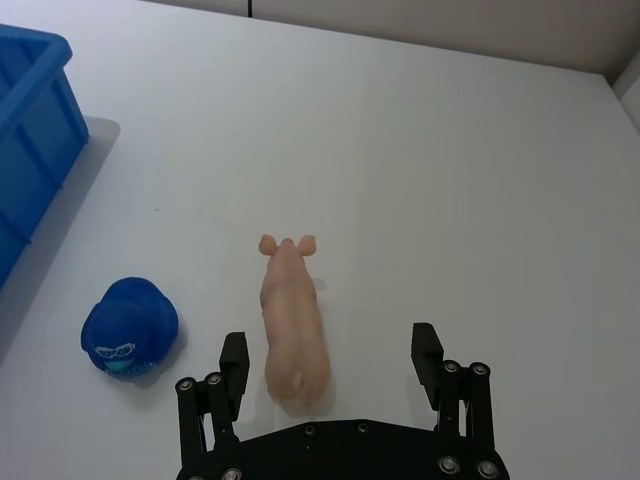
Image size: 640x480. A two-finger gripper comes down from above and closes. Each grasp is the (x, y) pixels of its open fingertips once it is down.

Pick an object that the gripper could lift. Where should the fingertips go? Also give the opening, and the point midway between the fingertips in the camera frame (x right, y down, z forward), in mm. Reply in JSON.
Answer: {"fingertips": [[241, 325], [333, 319]], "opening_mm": 50, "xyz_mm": [-16, 44, 213]}

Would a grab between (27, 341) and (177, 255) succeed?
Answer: No

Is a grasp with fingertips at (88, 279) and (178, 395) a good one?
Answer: Yes

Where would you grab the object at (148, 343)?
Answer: [[67, 373], [190, 294]]

